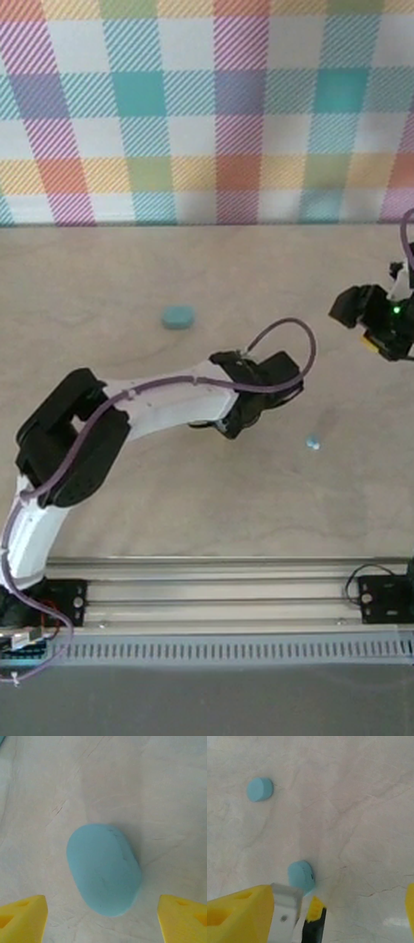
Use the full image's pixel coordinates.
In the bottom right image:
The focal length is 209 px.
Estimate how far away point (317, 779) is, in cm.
32.7
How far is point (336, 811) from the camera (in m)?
0.31
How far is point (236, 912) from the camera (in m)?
0.07
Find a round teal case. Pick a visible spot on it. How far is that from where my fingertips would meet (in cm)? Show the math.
Where the fingertips would meet: pixel (338, 895), depth ~ 9.3 cm
Round teal case: pixel (259, 789), depth ~ 38.2 cm
Ahead = object depth - fingertip depth = 38.2 - 9.3 = 28.9 cm
Right of the fingertips ~ -14.1 cm
Down from the fingertips ~ -8.6 cm
Distance = sqrt(ahead**2 + right**2 + down**2) = sqrt(28.9**2 + (-14.1)**2 + (-8.6)**2) = 33.3 cm
